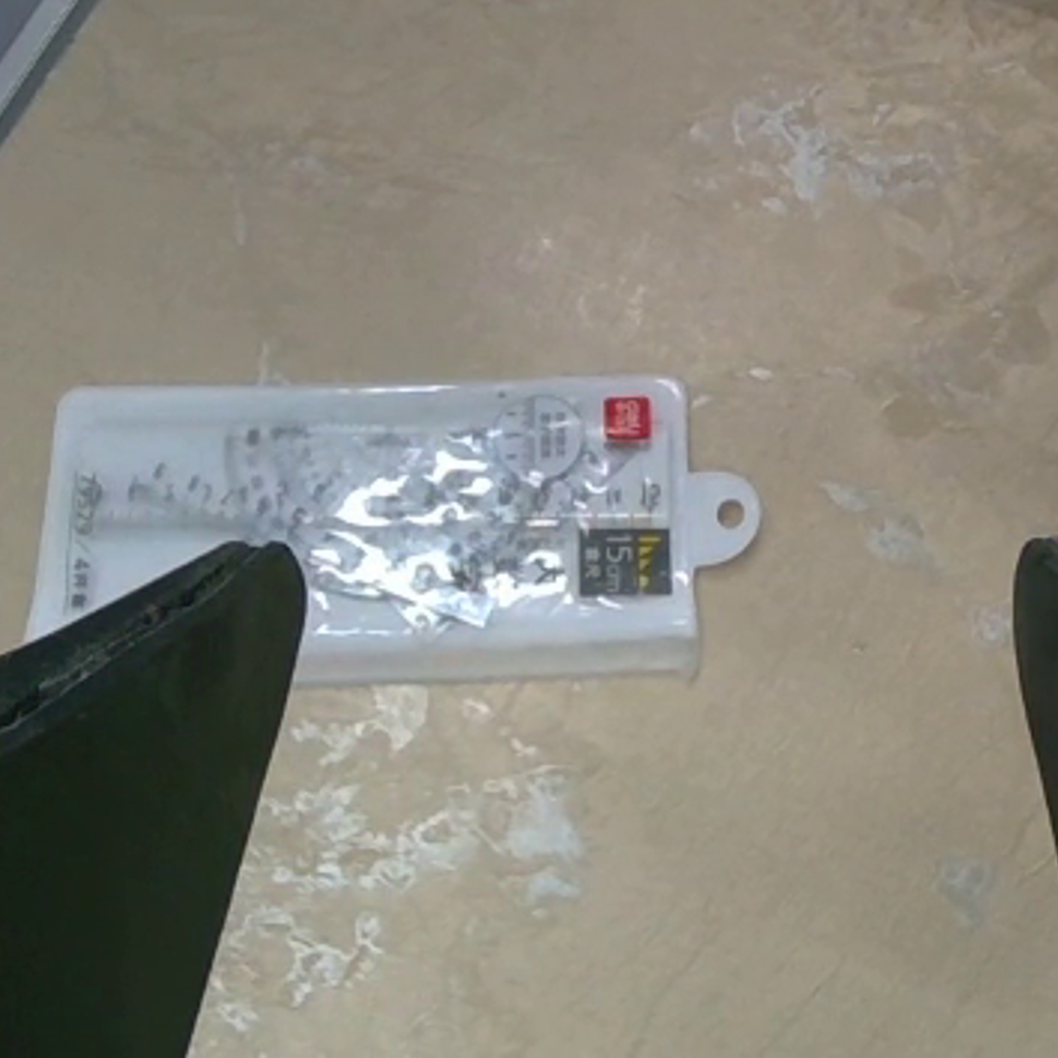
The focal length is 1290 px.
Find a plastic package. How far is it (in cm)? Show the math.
Location: (491, 512)
Edges: (44, 539), (758, 523)
Apparent size = √((758 − 44)² + (539 − 523)²) = 714 px
Real size ≈ 19.2 cm
Distance = focal length × real size / apparent size = 1290 × 19.2 / 714 = 34.7 cm
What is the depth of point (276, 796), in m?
0.329
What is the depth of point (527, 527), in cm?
35.1
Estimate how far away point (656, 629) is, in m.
0.344
